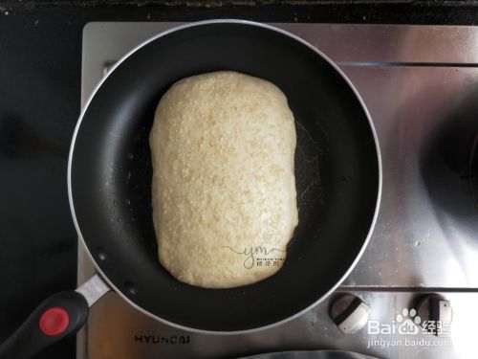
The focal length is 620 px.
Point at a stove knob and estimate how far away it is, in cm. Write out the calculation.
Position in the image: (349, 313)
Opposite edges: (336, 298), (360, 328)
Size in the image = √((360 − 336)² + (328 − 298)²) = 38 px
Physical size ≈ 3.8 cm
Depth = focal length × physical size ÷ size in the image = 620 × 3.8 ÷ 38 = 62.0 cm
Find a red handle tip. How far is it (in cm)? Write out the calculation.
Position in the image: (54, 321)
Opposite edges: (41, 330), (67, 312)
Size in the image = √((67 − 41)² + (330 − 312)²) = 32 px
Physical size ≈ 2.6 cm
Depth = focal length × physical size ÷ size in the image = 620 × 2.6 ÷ 32 = 50.4 cm
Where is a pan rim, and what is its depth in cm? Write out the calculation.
Position in the image: (222, 22)
Opposite edges: (121, 298), (319, 51)
Size in the image = √((319 − 121)² + (298 − 51)²) = 317 px
Physical size ≈ 29.4 cm
Depth = focal length × physical size ÷ size in the image = 620 × 29.4 ÷ 317 = 57.5 cm
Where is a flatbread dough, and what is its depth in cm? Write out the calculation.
Position in the image: (224, 180)
Opposite edges: (222, 287), (224, 71)
Size in the image = √((224 − 222)² + (287 − 71)²) = 216 px
Physical size ≈ 20.5 cm
Depth = focal length × physical size ÷ size in the image = 620 × 20.5 ÷ 216 = 58.8 cm
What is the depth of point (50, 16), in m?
0.683
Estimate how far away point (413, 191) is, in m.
0.638
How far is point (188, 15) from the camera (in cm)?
67.5
